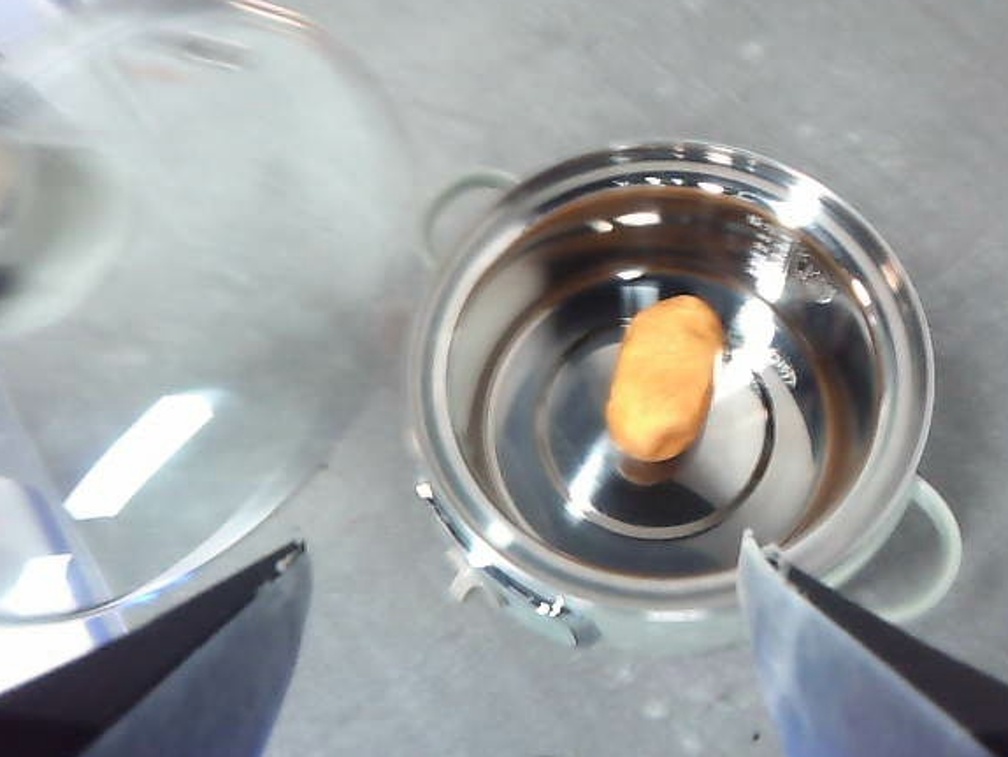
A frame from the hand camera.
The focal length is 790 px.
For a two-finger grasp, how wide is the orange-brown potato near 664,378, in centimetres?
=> About 5.2 centimetres, judging by the image.
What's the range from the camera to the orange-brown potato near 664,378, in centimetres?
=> Its depth is about 38.9 centimetres.
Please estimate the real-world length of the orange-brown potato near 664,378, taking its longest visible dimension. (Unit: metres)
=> 0.090 metres.
